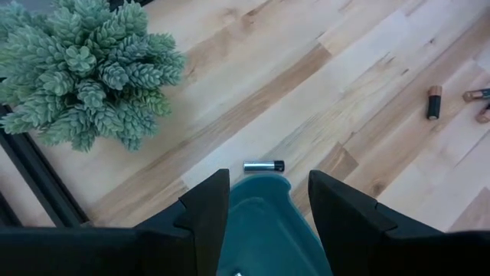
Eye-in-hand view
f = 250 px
Query: Was the camera aimed too far right to have the black-and-copper cylindrical battery at x=436, y=89 centred?
Result: No.
Query: Seen from the wrist camera, should the robot steer its gripper left or right to approach the black-and-copper cylindrical battery at x=436, y=89?
Result: Right.
